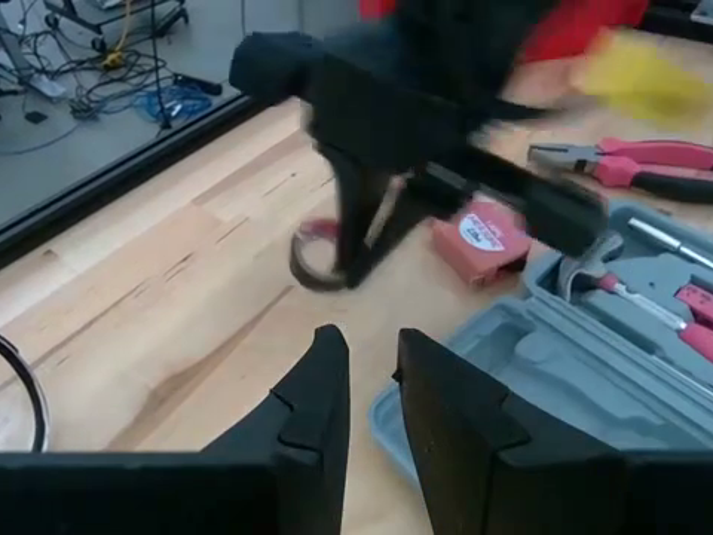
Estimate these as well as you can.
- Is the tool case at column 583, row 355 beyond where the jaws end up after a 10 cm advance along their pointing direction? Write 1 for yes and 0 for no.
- 1
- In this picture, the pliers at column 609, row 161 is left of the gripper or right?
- Right, I think.
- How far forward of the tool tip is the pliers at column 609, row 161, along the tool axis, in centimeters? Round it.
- 28 cm along the approach axis.
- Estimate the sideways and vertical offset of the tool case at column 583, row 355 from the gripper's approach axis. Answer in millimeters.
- Move 134 mm right and 81 mm down.
